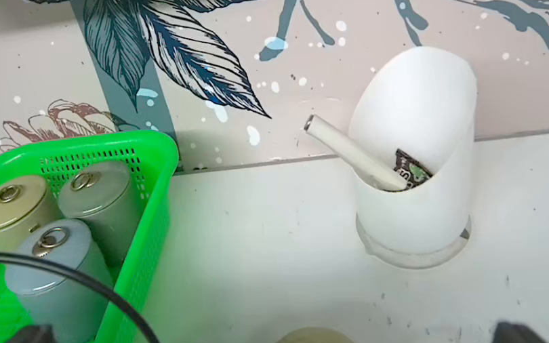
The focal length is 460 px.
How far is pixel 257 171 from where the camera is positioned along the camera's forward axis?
0.629 m

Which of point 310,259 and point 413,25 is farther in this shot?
point 413,25

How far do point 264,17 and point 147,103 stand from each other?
208 millimetres

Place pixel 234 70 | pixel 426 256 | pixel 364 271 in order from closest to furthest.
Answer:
pixel 426 256, pixel 364 271, pixel 234 70

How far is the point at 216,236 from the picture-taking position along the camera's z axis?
1.836ft

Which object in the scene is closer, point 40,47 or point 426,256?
point 426,256

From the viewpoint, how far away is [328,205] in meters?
0.561

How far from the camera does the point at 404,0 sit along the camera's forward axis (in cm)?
54.3

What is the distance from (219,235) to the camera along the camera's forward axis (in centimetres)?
55.8

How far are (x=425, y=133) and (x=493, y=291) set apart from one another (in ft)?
0.490

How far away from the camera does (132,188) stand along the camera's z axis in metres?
0.523

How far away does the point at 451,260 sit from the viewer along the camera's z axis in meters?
0.479

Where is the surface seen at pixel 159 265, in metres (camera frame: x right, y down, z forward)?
(-0.131, 0.095, 0.544)

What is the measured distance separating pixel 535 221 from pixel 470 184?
0.373 feet

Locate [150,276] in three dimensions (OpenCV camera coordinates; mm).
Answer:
(-130, 98, 499)

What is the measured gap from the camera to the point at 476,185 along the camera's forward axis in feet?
1.781

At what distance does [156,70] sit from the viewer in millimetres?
614

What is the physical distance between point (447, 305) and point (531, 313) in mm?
69

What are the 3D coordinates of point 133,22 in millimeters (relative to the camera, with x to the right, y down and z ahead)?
(-184, -183, 573)

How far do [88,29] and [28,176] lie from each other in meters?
0.188

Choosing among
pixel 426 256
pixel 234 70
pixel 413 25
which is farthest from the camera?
pixel 234 70

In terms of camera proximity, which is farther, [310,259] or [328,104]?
[328,104]

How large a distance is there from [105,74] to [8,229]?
0.730ft
